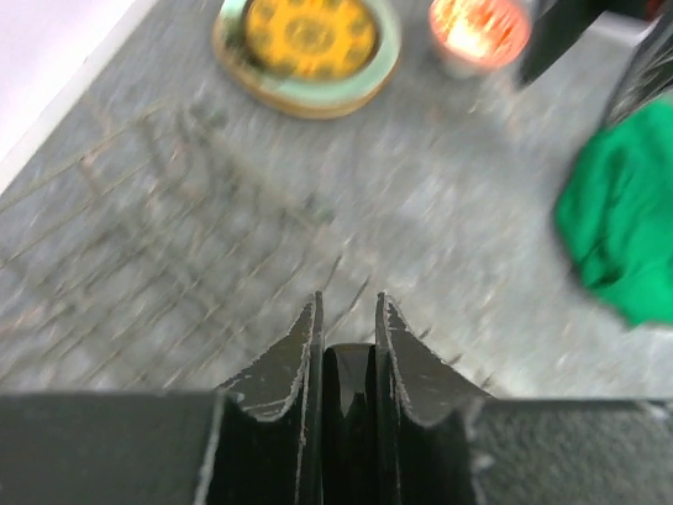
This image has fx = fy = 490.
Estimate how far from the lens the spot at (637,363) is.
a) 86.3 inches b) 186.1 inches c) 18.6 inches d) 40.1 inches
c) 18.6 inches
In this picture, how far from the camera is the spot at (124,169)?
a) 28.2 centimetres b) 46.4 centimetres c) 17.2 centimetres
b) 46.4 centimetres
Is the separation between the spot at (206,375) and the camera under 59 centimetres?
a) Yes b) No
a) Yes
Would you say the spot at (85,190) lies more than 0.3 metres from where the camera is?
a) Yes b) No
a) Yes
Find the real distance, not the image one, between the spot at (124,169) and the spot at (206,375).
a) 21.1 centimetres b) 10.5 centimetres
a) 21.1 centimetres
